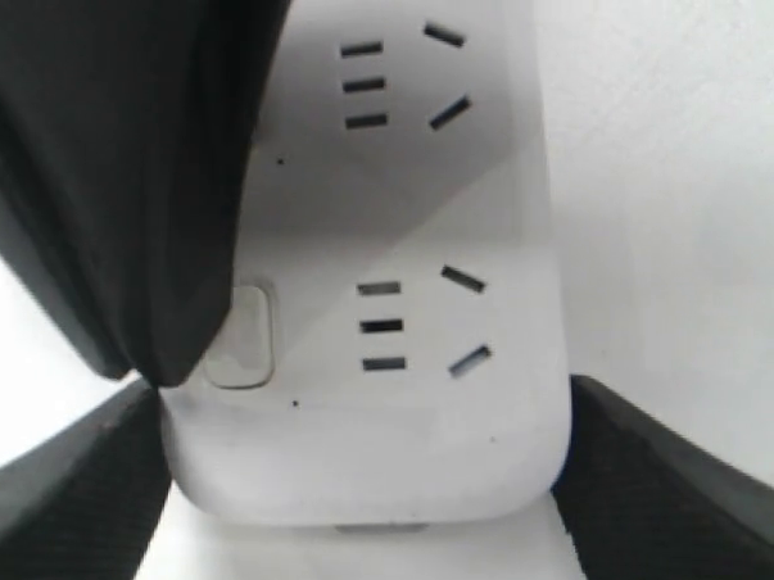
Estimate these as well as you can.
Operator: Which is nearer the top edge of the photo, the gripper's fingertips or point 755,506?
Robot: The gripper's fingertips are closer to the top edge than point 755,506.
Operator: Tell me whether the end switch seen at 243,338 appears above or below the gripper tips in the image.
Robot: In the image, the end switch seen at 243,338 is above the gripper tips.
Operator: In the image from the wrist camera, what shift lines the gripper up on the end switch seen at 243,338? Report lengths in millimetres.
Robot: Shift it 20 mm to the left and 28 mm up.
